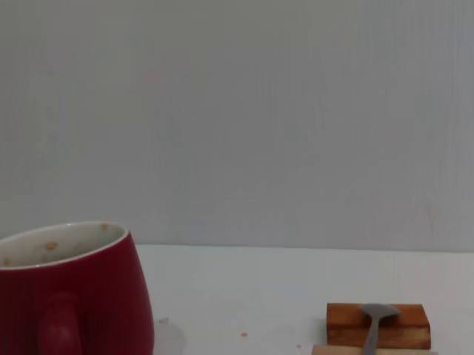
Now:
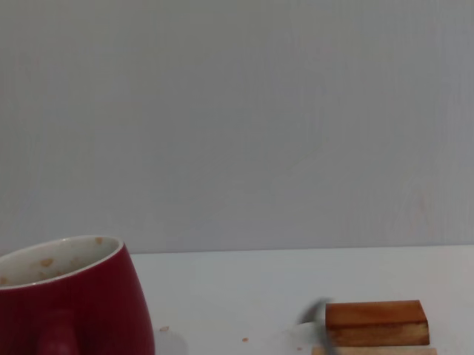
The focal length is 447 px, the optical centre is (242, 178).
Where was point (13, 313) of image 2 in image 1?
[15, 294]
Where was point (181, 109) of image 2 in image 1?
[191, 101]
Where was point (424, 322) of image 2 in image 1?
[426, 326]
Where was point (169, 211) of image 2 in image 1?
[173, 203]
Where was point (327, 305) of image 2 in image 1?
[329, 305]
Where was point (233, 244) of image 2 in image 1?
[236, 239]
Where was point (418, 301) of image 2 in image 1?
[420, 305]
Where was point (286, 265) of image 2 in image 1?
[288, 262]
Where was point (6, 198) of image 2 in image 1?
[12, 181]
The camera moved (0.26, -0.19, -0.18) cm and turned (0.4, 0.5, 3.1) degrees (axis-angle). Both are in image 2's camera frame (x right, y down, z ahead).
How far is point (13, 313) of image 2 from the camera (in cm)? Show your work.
Same point in image 1: (15, 294)
Lens distortion: small
Corrected for the turn = (15, 294) rotated by (-0.4, -0.5, -3.1) degrees = (16, 310)
Disparity in x = 16 - 13 = 3 px, too small to triangulate
Depth ≈ 21.7 cm
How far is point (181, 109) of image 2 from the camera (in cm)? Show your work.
Same point in image 1: (191, 101)
Lens distortion: small
Corrected for the turn = (191, 101) rotated by (-0.4, -0.5, -3.1) degrees = (183, 107)
Disparity in x = 183 - 181 = 2 px, too small to triangulate
Depth ≈ 45.2 cm
